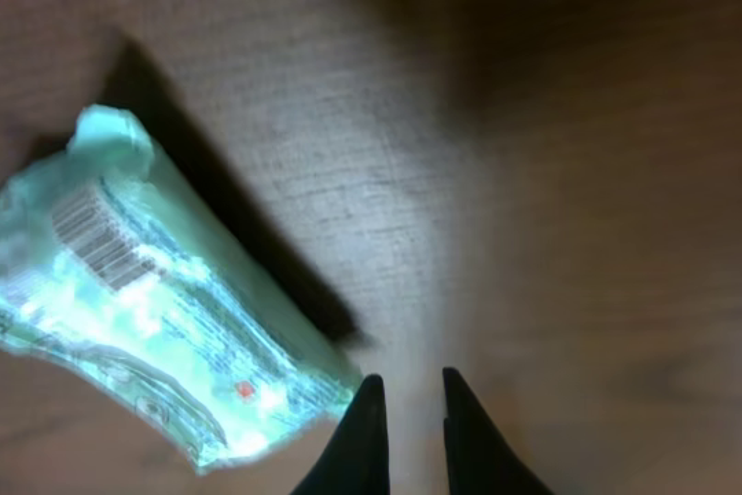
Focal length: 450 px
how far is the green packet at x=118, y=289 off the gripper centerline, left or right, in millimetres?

That's 66 millimetres to the left.

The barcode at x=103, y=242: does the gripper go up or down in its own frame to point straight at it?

Move the gripper up.

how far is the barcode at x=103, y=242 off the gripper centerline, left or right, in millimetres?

That's 67 millimetres to the left.

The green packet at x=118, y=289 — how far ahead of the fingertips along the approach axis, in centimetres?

That'd be 1.9 centimetres.

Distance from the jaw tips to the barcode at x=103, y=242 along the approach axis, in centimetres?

Approximately 1.9 centimetres.

